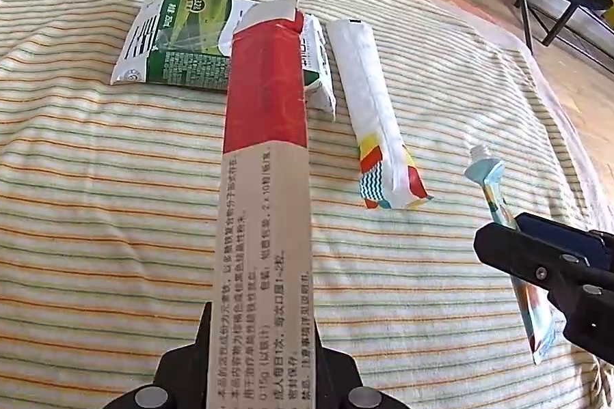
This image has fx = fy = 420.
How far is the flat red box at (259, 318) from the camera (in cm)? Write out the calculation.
True size ≈ 1.6 cm
Opposite edges: (212, 318), (314, 319)
Size in pixels = sqrt((314 - 212)^2 + (319 - 318)^2) = 102 px
Distance = focal length * true size / size in pixels = 420 * 1.6 / 102 = 6.6 cm
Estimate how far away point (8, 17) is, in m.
0.258
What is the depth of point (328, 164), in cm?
25.2
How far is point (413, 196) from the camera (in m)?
0.235
